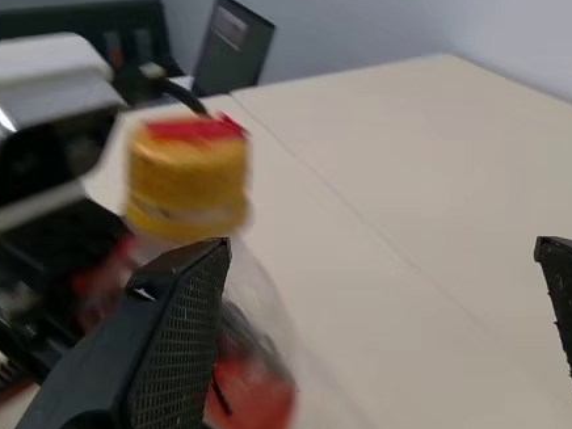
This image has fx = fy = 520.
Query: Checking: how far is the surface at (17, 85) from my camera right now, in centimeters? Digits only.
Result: 14.4
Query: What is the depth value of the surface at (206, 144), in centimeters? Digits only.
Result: 12.1
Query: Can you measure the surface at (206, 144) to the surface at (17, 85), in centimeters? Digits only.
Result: 6.2
